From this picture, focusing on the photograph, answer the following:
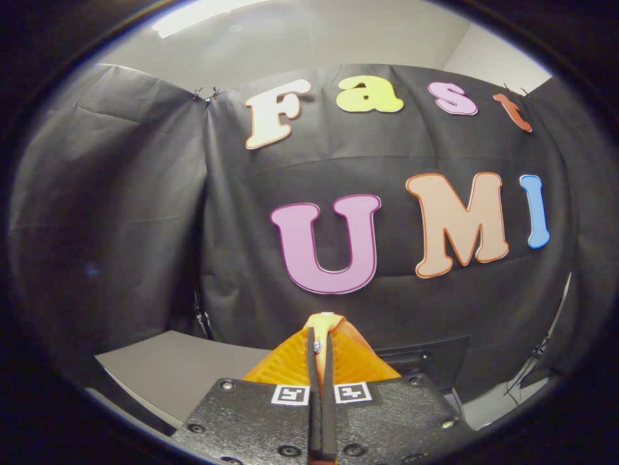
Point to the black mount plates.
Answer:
(240, 420)

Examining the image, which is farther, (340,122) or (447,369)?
(340,122)

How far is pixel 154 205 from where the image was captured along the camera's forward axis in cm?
52.5

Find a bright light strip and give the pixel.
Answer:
(195, 16)

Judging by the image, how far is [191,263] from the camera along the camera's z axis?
62.9cm

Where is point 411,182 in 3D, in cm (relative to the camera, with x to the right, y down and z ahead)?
(26.3, -15.3, 49.4)

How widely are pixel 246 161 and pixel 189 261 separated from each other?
42.3 cm

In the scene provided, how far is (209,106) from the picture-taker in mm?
707

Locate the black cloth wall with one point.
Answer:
(117,213)

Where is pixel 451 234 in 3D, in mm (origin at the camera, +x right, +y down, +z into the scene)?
(371, 1, 464)

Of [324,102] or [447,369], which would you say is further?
[324,102]

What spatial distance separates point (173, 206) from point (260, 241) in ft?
1.05

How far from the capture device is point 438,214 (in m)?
0.47

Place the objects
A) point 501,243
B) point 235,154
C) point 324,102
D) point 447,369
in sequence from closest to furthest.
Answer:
point 447,369 → point 501,243 → point 324,102 → point 235,154

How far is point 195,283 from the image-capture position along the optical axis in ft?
2.11

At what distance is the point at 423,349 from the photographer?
0.30 meters

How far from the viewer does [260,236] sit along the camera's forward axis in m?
0.64

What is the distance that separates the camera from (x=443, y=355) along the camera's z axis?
0.940 ft

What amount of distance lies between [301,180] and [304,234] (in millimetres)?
176

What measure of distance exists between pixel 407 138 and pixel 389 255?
1.276 feet
